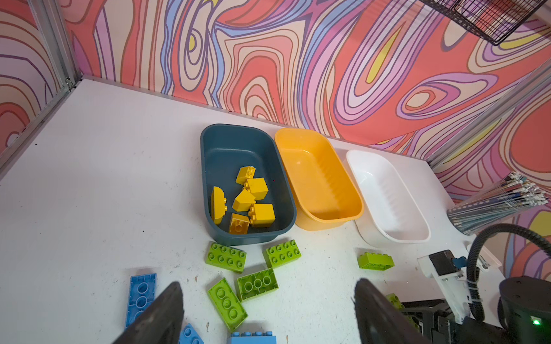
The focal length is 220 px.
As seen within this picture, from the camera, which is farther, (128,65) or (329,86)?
(329,86)

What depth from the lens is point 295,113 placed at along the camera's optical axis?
678 mm

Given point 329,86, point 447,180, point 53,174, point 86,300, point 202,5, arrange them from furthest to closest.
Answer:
point 447,180 > point 329,86 > point 202,5 > point 53,174 > point 86,300

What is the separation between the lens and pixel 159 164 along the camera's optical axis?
428 mm

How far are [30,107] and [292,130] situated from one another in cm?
56.7

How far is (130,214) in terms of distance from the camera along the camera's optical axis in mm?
354

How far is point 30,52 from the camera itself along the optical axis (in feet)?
1.333

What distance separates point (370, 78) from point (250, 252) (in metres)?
0.552

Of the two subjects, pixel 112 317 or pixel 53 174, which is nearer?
pixel 112 317

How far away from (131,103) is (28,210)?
0.283 metres

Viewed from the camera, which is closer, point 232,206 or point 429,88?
point 232,206

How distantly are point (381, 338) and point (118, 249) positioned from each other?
14.59 inches

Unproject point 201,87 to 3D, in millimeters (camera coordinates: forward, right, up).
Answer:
(581, -203, 216)

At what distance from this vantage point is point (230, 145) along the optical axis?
0.506 meters

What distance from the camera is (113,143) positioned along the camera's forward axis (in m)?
0.417

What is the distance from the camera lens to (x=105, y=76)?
0.531m

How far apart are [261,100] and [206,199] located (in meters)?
0.379

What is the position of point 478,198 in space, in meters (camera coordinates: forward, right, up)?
(0.633, 0.569, -0.070)

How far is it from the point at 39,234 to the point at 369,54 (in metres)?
0.747

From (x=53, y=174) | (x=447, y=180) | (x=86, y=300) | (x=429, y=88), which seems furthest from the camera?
(x=447, y=180)

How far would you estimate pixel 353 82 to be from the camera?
24.75 inches

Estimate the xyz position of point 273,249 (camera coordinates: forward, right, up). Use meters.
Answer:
(0.385, -0.004, -0.130)

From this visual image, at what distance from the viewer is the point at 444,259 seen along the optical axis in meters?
0.355
